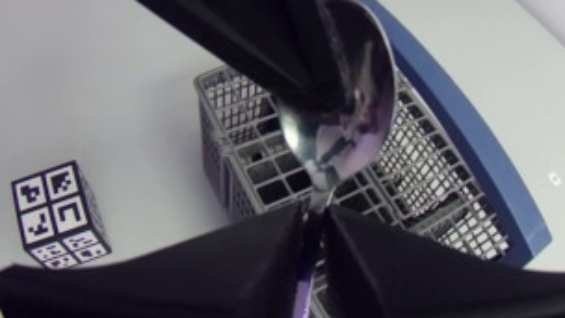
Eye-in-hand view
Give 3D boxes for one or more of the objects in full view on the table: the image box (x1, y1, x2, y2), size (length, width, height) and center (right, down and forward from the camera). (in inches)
1. black and white marker cube: [11, 162, 112, 270], [2.7, 2.6, 2.4], [-6.9, 2.3, 12.1] in

